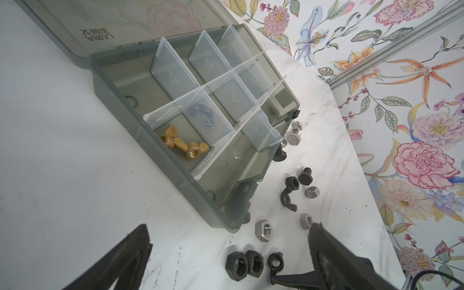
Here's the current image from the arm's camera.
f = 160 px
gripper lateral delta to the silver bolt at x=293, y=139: right 5.8 inches
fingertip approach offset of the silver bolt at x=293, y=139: 10.3 inches
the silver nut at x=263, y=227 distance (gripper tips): 6.2 inches
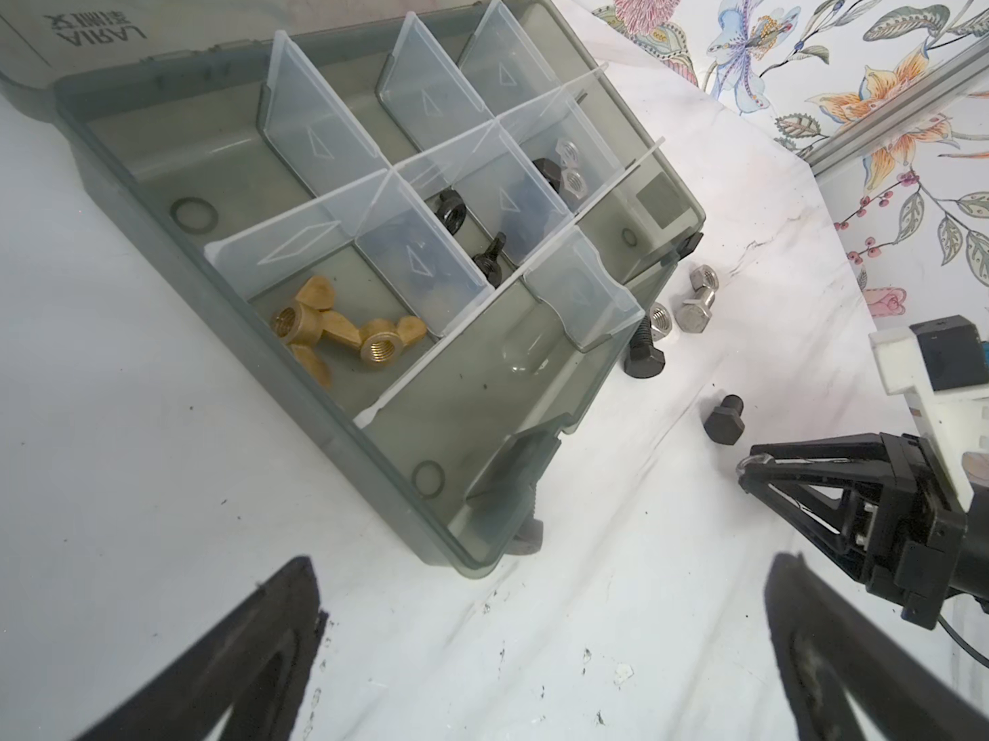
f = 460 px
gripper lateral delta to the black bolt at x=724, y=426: right 5.2 inches
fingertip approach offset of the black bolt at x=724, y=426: 7.8 inches
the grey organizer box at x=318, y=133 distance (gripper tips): 7.3 inches
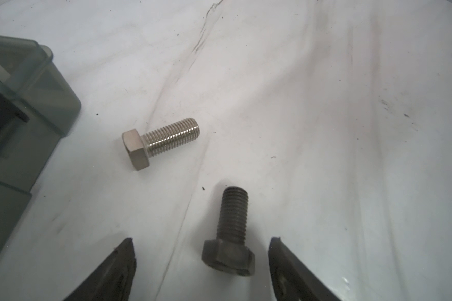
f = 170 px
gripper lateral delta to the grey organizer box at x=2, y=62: left 5.2 inches
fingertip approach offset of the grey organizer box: 2.7 inches
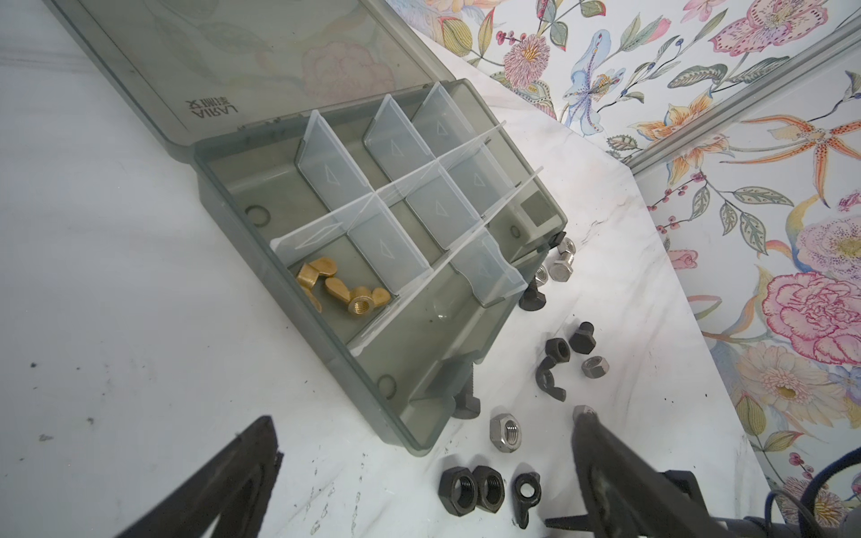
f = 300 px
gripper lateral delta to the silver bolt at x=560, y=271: right 6.7 inches
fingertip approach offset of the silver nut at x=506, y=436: 3.8 inches
